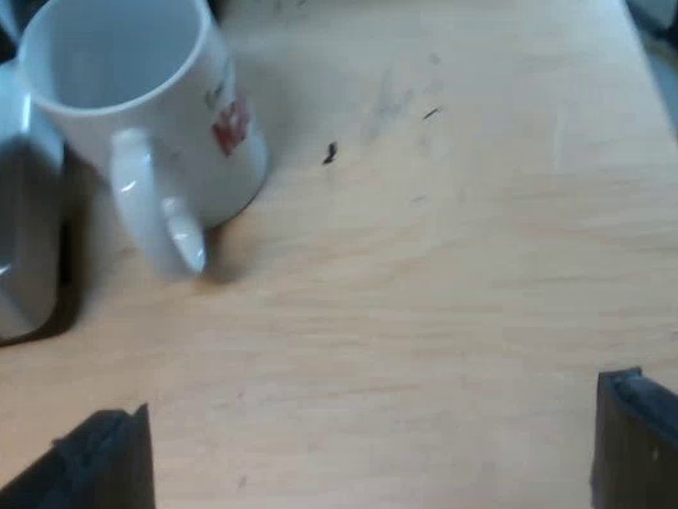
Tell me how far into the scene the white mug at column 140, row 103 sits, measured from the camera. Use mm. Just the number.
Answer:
300
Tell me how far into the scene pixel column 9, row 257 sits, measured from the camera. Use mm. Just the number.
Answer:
332
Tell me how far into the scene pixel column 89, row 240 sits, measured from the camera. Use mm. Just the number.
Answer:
391
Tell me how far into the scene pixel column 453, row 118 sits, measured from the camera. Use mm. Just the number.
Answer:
390
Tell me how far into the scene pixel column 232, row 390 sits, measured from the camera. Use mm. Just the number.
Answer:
339
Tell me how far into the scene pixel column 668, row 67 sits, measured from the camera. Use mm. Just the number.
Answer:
1271
